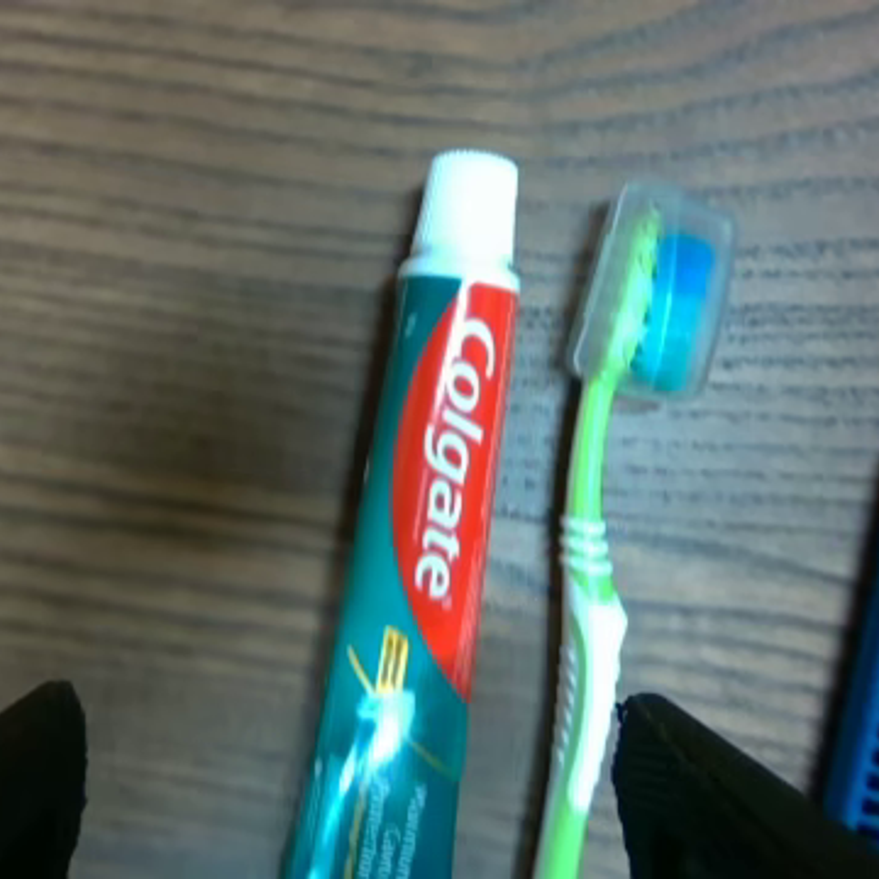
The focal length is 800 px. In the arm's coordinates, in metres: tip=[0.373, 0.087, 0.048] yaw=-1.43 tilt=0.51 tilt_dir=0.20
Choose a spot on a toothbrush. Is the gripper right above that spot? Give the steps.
Toothbrush: pixel (650, 318)
Going straight down, the gripper lands at: (357, 652)
Error right in the picture ≈ 0.049 m
Error up in the picture ≈ 0.057 m
Picture right, in the arm's axes = (cos(yaw), sin(yaw)) = (cos(-1.43), sin(-1.43)) = (0.140, -0.990)
Picture up, in the arm's axes = (-sin(yaw), cos(yaw)) = (0.990, 0.140)
Move = error right · picture right + error up · picture up = 0.049 · (0.140, -0.990) + 0.057 · (0.990, 0.140) = (0.063, -0.041) m
New position = tip + move = (0.373, 0.087) + (0.063, -0.041) = (0.436, 0.046) m
Length of the move = √(0.063² + (-0.041)²) = 0.075 m
Lined up (within 0.02 m)? 0.075 ≥ 0.02, so no
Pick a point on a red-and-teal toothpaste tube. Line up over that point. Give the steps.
Red-and-teal toothpaste tube: pixel (379, 804)
Going straight down, the gripper lands at: (357, 652)
Error right in the picture ≈ 0.004 m
Error up in the picture ≈ -0.027 m
Picture right, in the arm's axes = (cos(yaw), sin(yaw)) = (cos(-1.43), sin(-1.43)) = (0.140, -0.990)
Picture up, in the arm's axes = (-sin(yaw), cos(yaw)) = (0.990, 0.140)
Move = error right · picture right + error up · picture up = 0.004 · (0.140, -0.990) + (-0.027) · (0.990, 0.140) = (-0.026, -0.008) m
New position = tip + move = (0.373, 0.087) + (-0.026, -0.008) = (0.347, 0.079) m
Length of the move = √((-0.026)² + (-0.008)²) = 0.027 m
Lined up before moving (within 0.02 m)? 0.027 ≥ 0.02, so no
